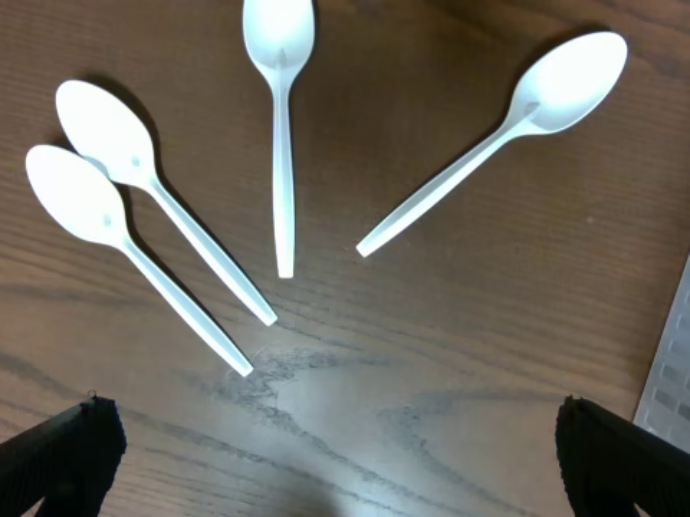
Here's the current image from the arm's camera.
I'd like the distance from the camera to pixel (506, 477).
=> 27.0 cm.
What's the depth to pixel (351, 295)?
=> 26.2 cm.
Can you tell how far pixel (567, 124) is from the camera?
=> 24.3 cm.
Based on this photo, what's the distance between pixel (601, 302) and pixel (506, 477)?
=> 11.4 cm.
